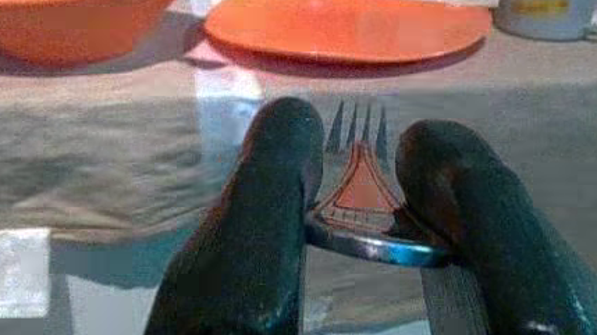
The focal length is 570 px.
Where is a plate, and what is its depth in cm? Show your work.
Pixel: (447, 32)
Opposite edges: (210, 14), (476, 42)
Size in the image = √((476 - 210)² + (42 - 14)²) = 267 px
Actual size ≈ 19.7 cm
Depth = focal length × actual size / size in the image = 570 × 19.7 / 267 = 42.1 cm
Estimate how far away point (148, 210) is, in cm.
33.7
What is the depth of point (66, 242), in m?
0.343
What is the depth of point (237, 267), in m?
0.062
